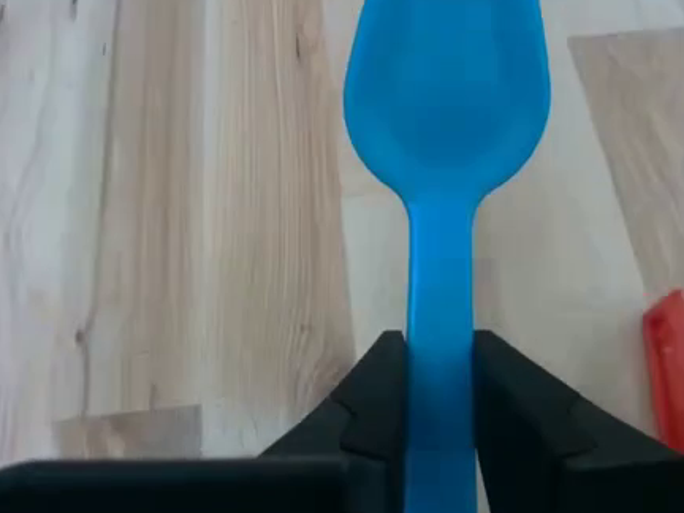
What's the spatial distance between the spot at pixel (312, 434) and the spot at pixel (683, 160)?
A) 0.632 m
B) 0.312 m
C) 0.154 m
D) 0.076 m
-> C)
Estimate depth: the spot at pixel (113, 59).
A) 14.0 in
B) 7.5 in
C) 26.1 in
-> B)
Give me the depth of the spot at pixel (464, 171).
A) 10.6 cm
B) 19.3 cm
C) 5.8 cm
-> A)
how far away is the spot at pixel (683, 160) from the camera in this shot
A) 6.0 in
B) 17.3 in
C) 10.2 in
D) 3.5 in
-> A)
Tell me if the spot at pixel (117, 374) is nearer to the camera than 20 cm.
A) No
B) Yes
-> B)
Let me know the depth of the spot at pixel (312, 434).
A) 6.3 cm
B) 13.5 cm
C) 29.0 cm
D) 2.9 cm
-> A)
